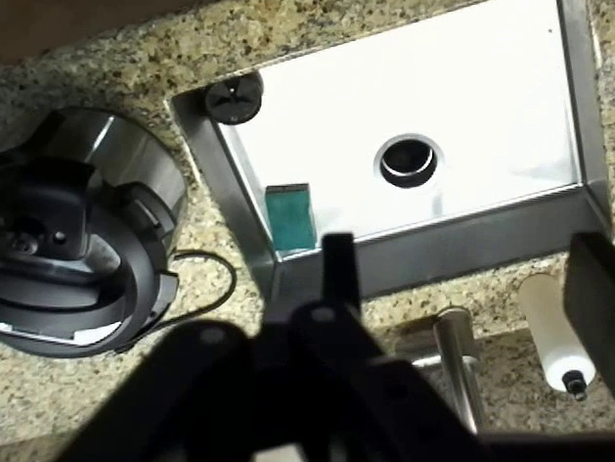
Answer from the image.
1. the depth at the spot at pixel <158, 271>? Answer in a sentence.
It's about 792 millimeters away.
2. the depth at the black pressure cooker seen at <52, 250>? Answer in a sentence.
It's about 721 millimeters away.
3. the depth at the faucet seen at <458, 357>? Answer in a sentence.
It's about 750 millimeters away.
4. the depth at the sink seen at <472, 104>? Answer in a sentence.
It's about 1058 millimeters away.
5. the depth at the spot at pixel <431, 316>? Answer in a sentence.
It's about 1075 millimeters away.
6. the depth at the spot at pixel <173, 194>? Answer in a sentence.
It's about 886 millimeters away.
